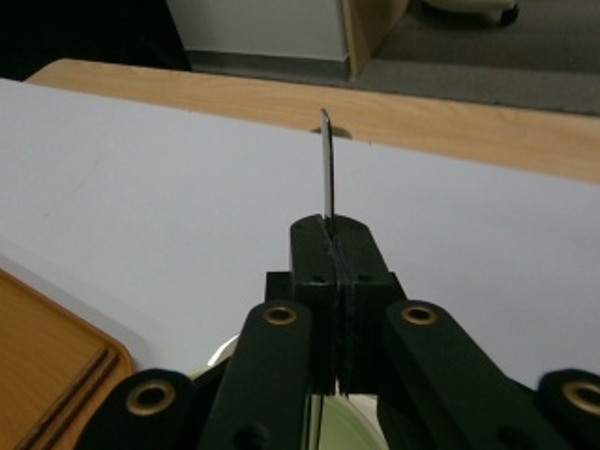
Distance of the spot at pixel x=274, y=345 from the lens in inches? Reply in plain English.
Around 2.5 in.
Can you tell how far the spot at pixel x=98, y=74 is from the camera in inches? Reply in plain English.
Close to 22.7 in.
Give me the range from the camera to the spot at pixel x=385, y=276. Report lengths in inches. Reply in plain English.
3.3 in, roughly.
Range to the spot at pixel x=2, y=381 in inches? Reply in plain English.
That's 9.8 in.
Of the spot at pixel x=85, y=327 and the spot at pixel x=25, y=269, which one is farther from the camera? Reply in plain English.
That would be the spot at pixel x=25, y=269.
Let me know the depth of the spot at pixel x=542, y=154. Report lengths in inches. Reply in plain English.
Its depth is about 12.2 in.
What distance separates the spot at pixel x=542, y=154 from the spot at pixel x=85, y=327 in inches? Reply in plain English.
Straight line: 13.5 in.
